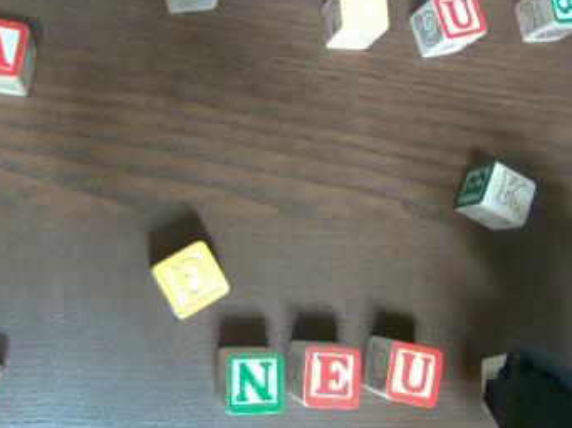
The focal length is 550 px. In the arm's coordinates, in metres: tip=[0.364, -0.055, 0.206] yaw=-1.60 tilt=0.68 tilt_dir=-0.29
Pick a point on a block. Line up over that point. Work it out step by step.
Block: pixel (188, 276)
Going straight down, the gripper lands at: (144, 319)
Error right in the picture ≈ 0.019 m
Error up in the picture ≈ 0.024 m
Picture right, in the arm's axes = (cos(yaw), sin(yaw)) = (cos(-1.60), sin(-1.60)) = (-0.029, -1.000)
Picture up, in the arm's axes = (-sin(yaw), cos(yaw)) = (1.000, -0.029)
Move = error right × picture right + error up × picture up = 0.019 × (-0.029, -1.000) + 0.024 × (1.000, -0.029) = (0.023, -0.020) m
Goal = tip + move = (0.364, -0.055) + (0.023, -0.020) = (0.387, -0.075) m
Distance to move = √(0.023² + (-0.020)²) = 0.030 m
Lined up already (within 0.02 m)? 0.030 ≥ 0.02, so no
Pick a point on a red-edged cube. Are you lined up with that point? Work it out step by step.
Red-edged cube: pixel (322, 383)
Going straight down, the gripper lands at: (144, 319)
Error right in the picture ≈ 0.091 m
Error up in the picture ≈ -0.030 m
Picture right, in the arm's axes = (cos(yaw), sin(yaw)) = (cos(-1.60), sin(-1.60)) = (-0.029, -1.000)
Picture up, in the arm's axes = (-sin(yaw), cos(yaw)) = (1.000, -0.029)
Move = error right × picture right + error up × picture up = 0.091 × (-0.029, -1.000) + (-0.030) × (1.000, -0.029) = (-0.033, -0.090) m
Goal = tip + move = (0.364, -0.055) + (-0.033, -0.090) = (0.331, -0.145) m
Distance to move = √((-0.033)² + (-0.090)²) = 0.096 m
Lined up (within 0.02 m)? 0.096 ≥ 0.02, so no
